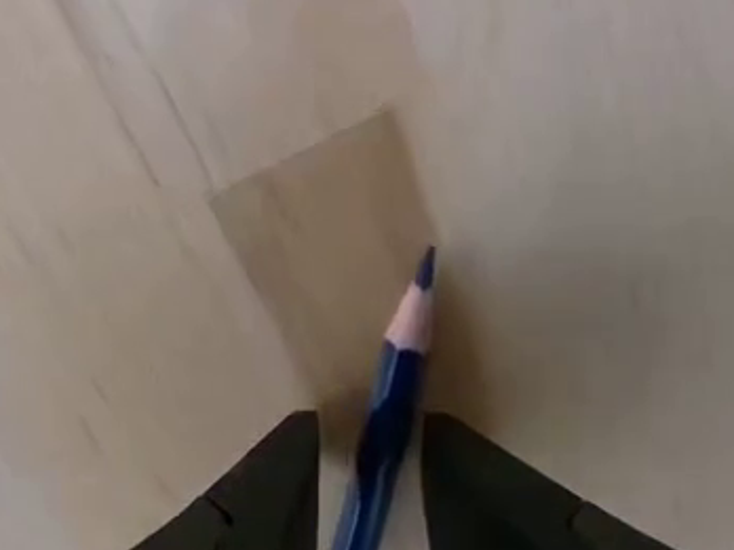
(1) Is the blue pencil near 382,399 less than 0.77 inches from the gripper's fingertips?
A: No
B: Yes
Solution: B
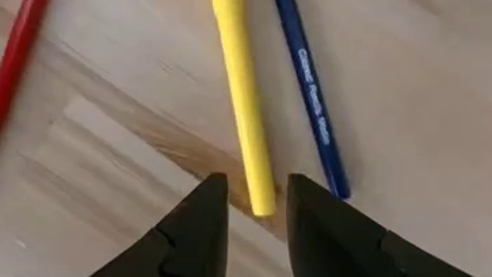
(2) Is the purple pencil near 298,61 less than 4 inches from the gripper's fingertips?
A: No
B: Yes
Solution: B
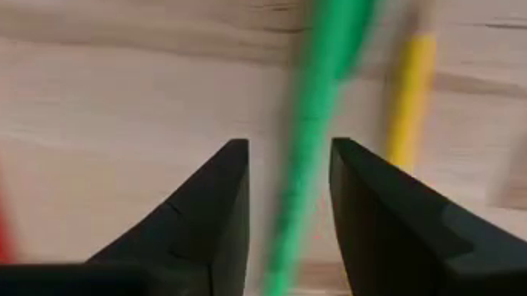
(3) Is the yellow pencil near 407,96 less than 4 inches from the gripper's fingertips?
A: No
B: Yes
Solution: B
